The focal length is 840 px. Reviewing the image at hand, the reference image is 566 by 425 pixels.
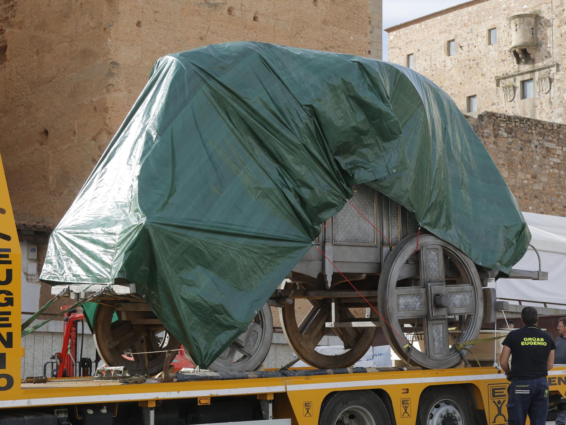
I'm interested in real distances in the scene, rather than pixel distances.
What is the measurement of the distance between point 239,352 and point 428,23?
39440 millimetres

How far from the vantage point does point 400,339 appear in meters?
7.68

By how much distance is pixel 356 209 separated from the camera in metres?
7.87

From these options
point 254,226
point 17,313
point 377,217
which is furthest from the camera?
point 377,217

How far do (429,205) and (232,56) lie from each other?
2.41m

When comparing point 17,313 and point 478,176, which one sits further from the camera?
point 478,176

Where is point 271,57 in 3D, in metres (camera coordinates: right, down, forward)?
(-0.10, -1.32, 7.20)

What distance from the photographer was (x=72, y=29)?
1527 centimetres

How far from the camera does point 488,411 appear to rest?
8.02 m

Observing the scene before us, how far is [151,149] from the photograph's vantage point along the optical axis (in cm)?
647

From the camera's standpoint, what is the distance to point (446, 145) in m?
8.43

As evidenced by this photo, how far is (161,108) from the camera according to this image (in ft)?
21.9

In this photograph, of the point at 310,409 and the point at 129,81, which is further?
the point at 129,81

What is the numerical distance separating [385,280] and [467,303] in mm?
1049

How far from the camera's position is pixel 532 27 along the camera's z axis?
4007 cm

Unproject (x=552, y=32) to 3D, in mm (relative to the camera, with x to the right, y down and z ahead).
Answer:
(12608, -8416, 39385)

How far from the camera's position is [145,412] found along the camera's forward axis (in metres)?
6.06

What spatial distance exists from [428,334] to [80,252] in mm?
3399

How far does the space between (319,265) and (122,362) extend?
2263 mm

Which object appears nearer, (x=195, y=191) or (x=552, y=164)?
(x=195, y=191)

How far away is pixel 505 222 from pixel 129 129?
3984mm

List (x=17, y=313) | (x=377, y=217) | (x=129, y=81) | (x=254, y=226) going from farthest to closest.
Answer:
(x=129, y=81)
(x=377, y=217)
(x=254, y=226)
(x=17, y=313)

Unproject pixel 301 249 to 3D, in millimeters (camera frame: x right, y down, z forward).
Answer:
(153, 304, 6972)
